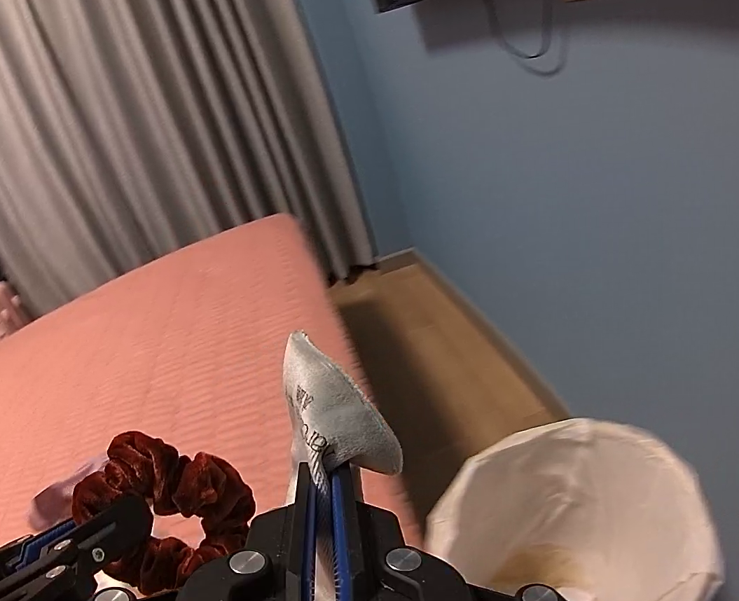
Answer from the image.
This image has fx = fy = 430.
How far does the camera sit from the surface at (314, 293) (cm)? about 77.2 centimeters
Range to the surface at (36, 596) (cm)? about 6.1 centimeters
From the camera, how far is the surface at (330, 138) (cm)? about 166.7 centimeters
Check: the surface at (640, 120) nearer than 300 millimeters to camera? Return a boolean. false
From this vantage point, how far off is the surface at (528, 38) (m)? about 0.631 meters
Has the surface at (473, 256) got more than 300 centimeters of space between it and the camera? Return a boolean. false
